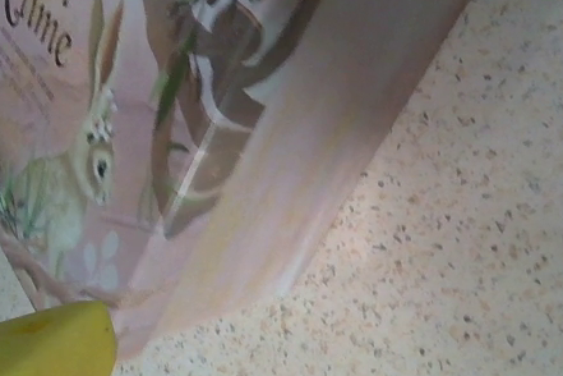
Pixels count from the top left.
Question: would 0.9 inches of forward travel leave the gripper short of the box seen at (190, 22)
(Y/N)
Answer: Y

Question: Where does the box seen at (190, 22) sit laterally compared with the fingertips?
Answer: 1.4 inches to the left, more or less.

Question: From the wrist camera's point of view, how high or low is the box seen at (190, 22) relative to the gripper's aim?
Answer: 1.8 inches up in the wrist view.

